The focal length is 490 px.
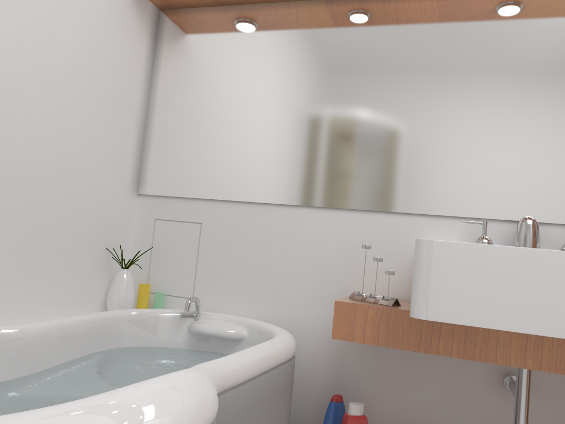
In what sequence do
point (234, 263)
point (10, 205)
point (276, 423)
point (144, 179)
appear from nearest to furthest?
point (276, 423) < point (10, 205) < point (234, 263) < point (144, 179)

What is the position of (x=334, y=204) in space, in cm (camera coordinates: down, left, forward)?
(-3, -21, 197)

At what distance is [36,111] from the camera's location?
5.51 ft

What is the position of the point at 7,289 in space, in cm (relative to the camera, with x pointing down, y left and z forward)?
(26, 91, 162)

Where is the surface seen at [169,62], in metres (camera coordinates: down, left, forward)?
(-0.70, 0.53, 2.28)

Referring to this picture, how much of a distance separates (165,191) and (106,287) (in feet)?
1.61

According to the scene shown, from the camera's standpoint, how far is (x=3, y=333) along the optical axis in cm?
131

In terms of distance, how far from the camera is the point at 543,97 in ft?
5.85

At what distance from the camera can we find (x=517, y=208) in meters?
1.77

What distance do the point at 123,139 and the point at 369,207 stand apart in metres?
1.10

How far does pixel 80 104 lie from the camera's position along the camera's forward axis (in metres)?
1.87

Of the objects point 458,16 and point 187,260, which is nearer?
point 458,16

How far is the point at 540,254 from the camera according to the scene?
1.25 metres

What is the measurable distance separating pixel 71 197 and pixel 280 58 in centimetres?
103

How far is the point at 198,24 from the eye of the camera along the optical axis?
2253 mm

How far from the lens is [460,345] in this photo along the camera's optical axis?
146 cm

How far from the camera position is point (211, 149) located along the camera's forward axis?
2.17m

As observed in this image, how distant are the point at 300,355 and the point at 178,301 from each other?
1.94 ft

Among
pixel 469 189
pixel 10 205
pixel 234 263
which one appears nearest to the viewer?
pixel 10 205

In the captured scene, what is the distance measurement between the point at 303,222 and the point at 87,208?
0.87 metres

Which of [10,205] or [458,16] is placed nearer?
[10,205]

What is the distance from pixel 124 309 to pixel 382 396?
3.58 ft
